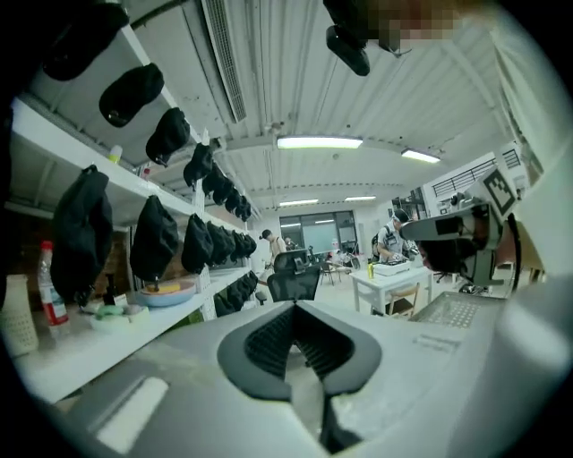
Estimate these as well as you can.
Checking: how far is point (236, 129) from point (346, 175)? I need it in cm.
About 268.7 cm apart.
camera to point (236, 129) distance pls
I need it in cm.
I'd say 153.9 cm.
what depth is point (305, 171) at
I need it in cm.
283.3 cm, roughly.
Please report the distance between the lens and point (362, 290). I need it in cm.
It's about 131.8 cm away.
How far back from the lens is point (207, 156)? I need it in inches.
Maybe 21.7 in.
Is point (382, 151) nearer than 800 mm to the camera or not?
nope
